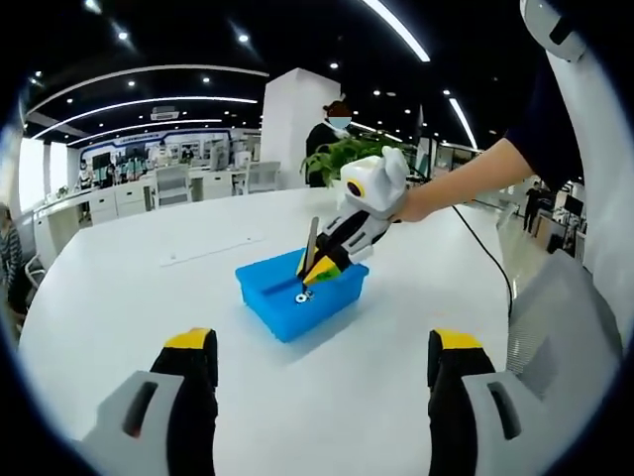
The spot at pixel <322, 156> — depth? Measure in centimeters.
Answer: 74.6cm
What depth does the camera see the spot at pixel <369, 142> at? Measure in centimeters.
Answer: 73.6cm
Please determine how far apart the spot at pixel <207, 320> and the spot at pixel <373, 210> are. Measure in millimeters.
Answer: 266mm
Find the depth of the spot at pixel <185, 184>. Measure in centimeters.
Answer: 203.7cm
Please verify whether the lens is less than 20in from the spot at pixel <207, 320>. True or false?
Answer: True
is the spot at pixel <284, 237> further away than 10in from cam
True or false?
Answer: True
